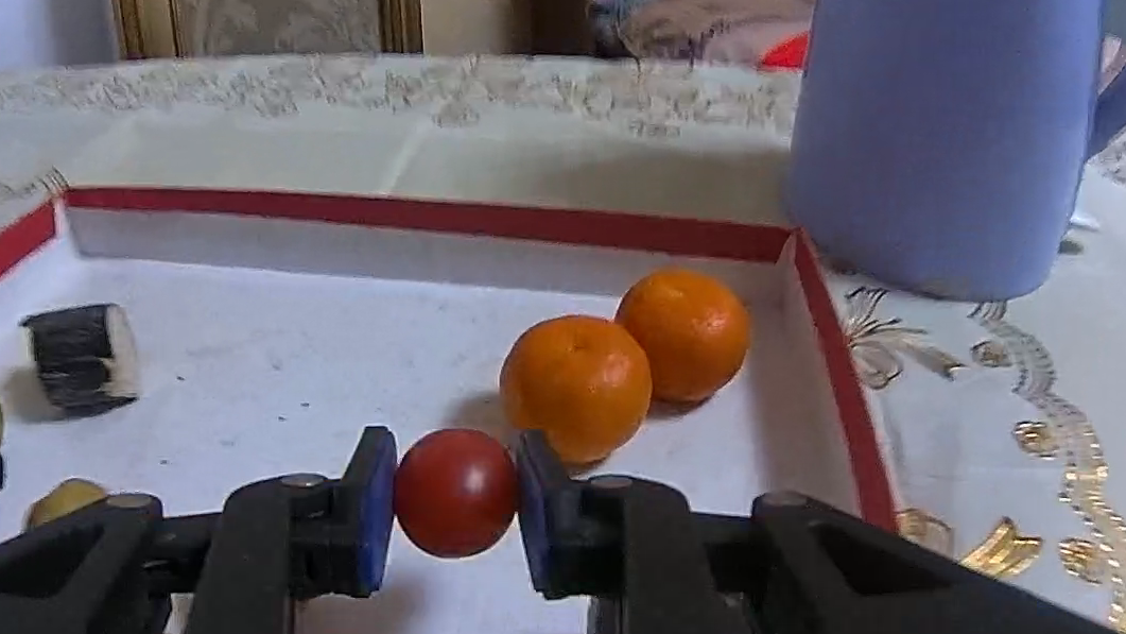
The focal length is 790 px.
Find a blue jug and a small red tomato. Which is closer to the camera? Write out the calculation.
Blue jug: pixel (951, 118), depth ~ 27.4 cm
Small red tomato: pixel (455, 482), depth ~ 12.3 cm
Comparison: 12.3 < 27.4
Closer: small red tomato
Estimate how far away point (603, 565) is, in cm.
9.4
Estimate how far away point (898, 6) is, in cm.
27.8
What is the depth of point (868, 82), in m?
0.300
